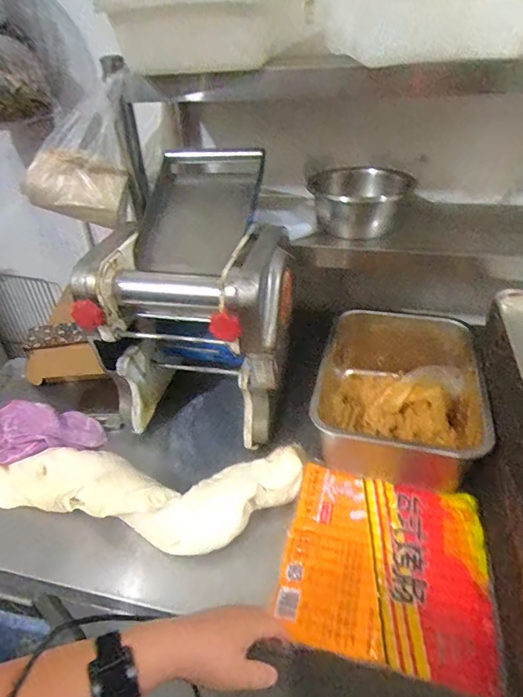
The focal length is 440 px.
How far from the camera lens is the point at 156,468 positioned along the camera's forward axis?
802 millimetres

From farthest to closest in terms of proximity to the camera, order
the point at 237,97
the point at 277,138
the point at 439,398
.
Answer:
the point at 277,138 > the point at 237,97 > the point at 439,398

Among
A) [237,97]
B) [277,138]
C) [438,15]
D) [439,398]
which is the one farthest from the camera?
[277,138]

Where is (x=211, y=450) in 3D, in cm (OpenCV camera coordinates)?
(-9.2, 18.6, 80.4)

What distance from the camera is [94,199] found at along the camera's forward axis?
2.547 feet

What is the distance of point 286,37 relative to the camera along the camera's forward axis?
2.787 feet

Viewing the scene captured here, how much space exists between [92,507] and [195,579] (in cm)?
21.0

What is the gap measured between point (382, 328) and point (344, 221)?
23.8cm

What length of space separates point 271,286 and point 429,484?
40.1cm

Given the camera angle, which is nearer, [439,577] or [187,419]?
[439,577]

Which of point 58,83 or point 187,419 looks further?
point 58,83

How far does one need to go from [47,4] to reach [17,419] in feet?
3.513

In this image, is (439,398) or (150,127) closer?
(439,398)

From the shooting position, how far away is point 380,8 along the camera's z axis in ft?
1.823

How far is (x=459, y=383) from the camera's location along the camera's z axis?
2.618ft

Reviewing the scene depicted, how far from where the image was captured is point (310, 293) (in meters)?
1.077

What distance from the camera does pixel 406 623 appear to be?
539mm

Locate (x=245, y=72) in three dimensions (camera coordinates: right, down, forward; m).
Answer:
(-0.031, -0.527, 0.843)

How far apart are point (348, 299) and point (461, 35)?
1.980ft

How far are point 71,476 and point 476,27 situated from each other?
0.878 meters

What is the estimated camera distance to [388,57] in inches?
23.69

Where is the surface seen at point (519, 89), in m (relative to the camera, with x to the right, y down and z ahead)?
(0.483, -0.486, 0.827)

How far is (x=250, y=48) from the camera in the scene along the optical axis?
81.1cm
